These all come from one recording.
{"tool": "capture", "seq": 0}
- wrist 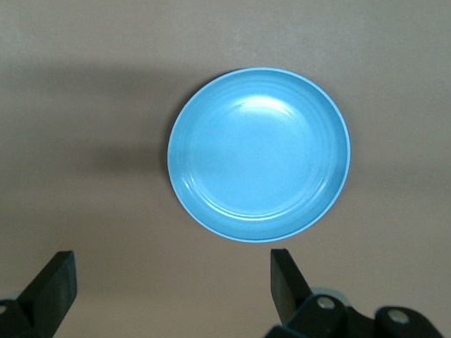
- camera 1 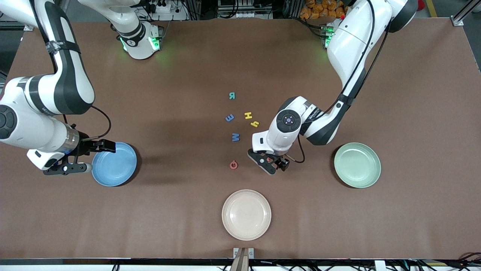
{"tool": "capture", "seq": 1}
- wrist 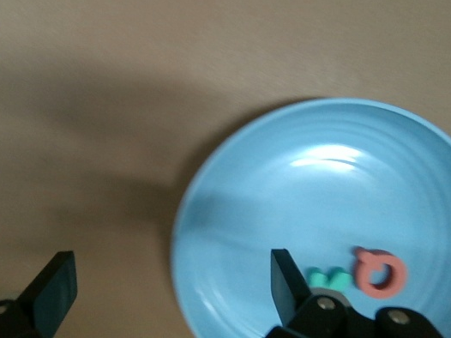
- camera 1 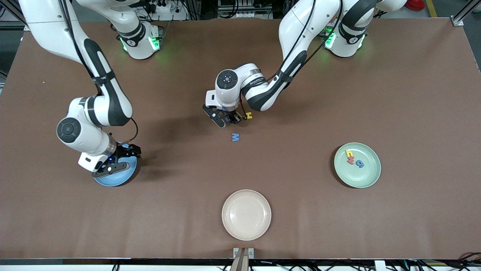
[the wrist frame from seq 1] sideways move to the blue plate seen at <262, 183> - Right: 0.05m
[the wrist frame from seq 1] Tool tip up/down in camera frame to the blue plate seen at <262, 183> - Up
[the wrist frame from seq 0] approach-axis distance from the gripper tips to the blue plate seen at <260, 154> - 0.21m
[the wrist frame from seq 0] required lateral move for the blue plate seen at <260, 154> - Right
